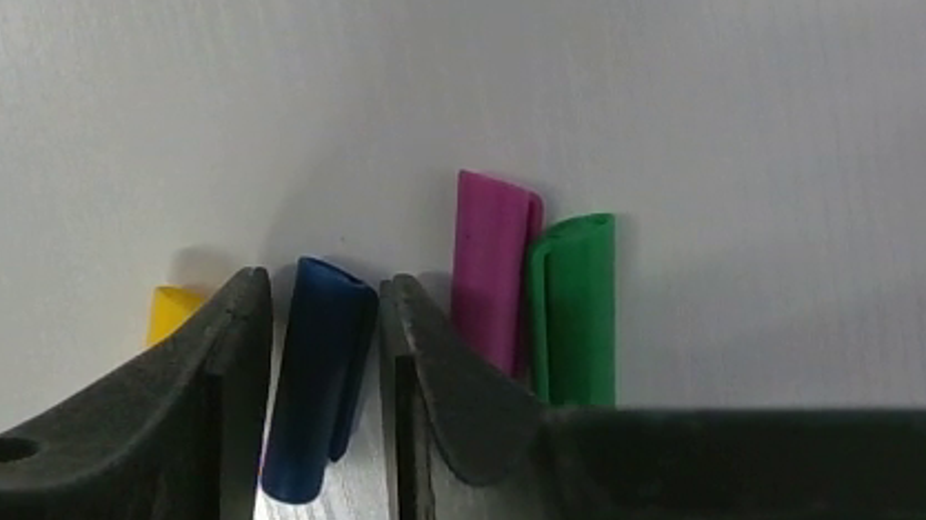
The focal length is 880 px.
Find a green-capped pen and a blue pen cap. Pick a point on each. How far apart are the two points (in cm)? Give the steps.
Green-capped pen: pixel (571, 258), depth ≈ 14.0 cm
Blue pen cap: pixel (334, 307), depth ≈ 14.5 cm
Difference in the image plane ≈ 3.9 cm
Depth difference = 14.5 − 14.0 = 0.5 cm
Distance = √(difference in the image plane² + depth difference²) = √(3.9² + 0.5²) = 3.9 cm
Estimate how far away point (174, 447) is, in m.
0.08
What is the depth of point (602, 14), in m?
0.14
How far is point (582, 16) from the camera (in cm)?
14.3
